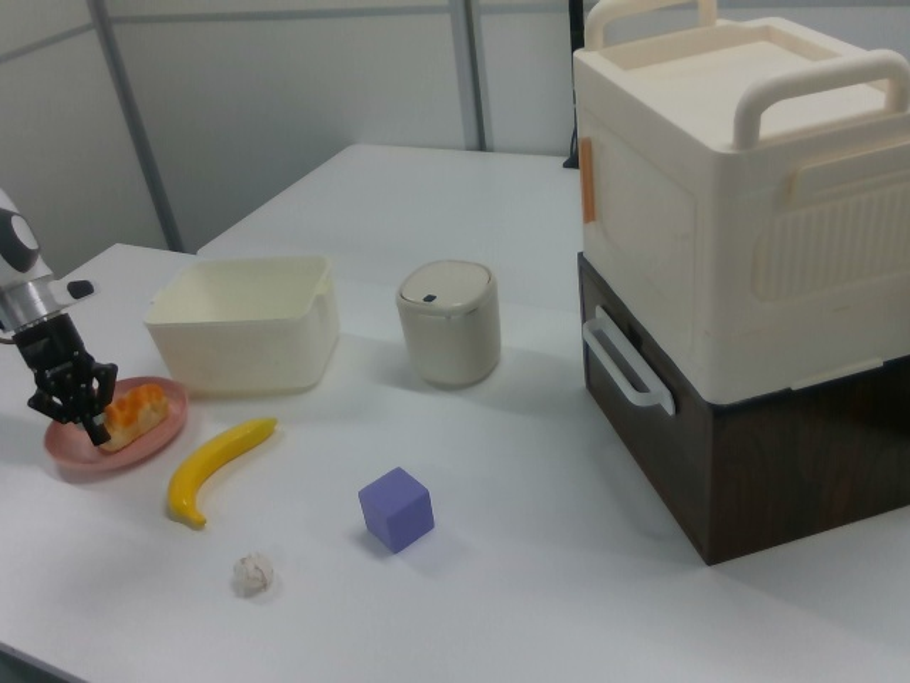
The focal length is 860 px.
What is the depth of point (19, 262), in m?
1.030
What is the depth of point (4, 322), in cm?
109.8
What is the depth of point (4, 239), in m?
1.007
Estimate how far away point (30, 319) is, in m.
1.108
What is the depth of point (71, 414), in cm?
115.2
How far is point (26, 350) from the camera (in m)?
1.111
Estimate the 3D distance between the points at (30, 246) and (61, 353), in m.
0.148
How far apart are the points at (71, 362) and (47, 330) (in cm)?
5.2
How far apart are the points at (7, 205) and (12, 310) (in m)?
0.135
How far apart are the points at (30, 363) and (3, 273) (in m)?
0.145
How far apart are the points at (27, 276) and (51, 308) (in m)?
0.048
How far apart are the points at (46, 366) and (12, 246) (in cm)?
19.1
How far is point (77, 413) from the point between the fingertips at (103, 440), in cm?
5.0
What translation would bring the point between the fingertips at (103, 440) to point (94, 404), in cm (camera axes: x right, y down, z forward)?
-0.1, -5.0, -2.4
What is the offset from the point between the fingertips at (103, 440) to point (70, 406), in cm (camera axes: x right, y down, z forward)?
-3.4, -4.8, -2.3
